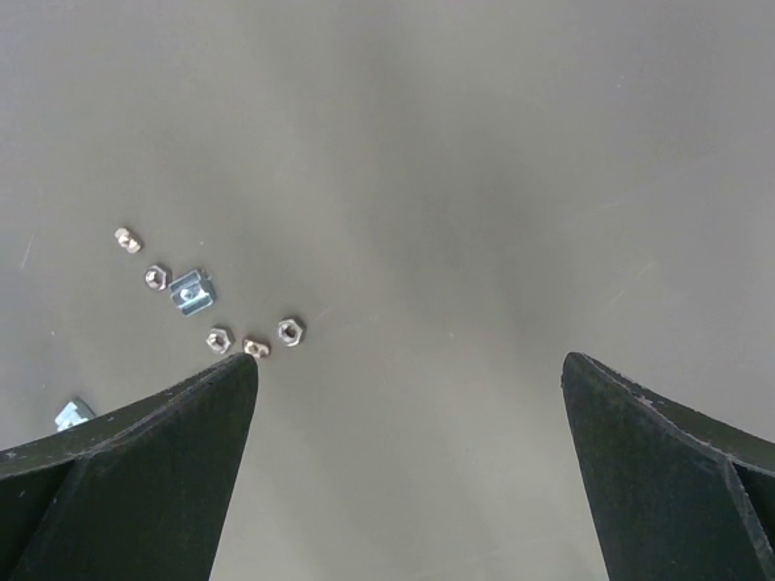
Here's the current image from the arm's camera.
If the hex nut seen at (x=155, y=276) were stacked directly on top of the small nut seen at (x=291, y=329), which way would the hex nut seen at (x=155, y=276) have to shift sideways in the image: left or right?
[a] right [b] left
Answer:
[a]
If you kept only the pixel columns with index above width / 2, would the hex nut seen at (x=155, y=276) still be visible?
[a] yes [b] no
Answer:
[b]
